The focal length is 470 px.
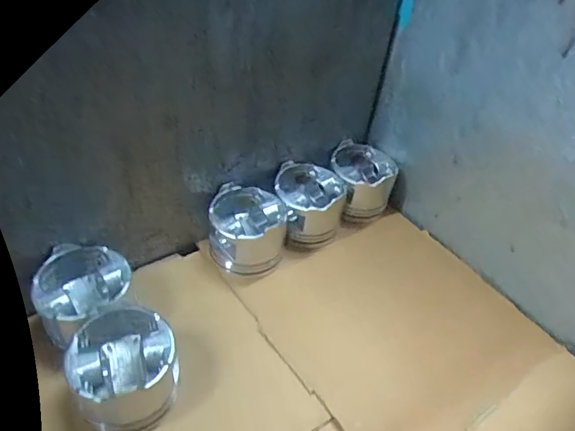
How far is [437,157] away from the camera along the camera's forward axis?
2.306 ft

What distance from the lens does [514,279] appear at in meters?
0.650

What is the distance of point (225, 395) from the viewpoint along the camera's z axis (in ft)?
1.680

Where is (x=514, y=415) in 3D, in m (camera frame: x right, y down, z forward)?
(0.256, 0.226, 0.529)

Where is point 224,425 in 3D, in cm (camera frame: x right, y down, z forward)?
(-6.6, 22.0, 48.9)

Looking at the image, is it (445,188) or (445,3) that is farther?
(445,188)

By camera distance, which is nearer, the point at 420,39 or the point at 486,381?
the point at 486,381

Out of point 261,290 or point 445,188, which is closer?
point 261,290

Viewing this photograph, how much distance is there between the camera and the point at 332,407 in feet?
1.696

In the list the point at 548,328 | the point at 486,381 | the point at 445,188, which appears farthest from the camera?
the point at 445,188

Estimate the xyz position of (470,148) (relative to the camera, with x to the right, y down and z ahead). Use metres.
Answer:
(0.255, -0.093, 0.652)

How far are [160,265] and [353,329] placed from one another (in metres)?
0.278

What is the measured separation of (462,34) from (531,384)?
0.437 metres

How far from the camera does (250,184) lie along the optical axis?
68.1cm

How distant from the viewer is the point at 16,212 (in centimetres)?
48.5

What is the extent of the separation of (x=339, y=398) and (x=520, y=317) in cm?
28.9

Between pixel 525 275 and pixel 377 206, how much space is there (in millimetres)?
232

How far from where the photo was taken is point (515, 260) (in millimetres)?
639

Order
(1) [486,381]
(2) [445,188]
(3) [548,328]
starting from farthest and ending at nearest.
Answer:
(2) [445,188] → (3) [548,328] → (1) [486,381]

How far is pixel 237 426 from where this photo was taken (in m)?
0.490

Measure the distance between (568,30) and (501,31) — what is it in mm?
83

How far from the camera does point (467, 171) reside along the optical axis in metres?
0.668

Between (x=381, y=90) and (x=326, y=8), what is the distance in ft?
0.561
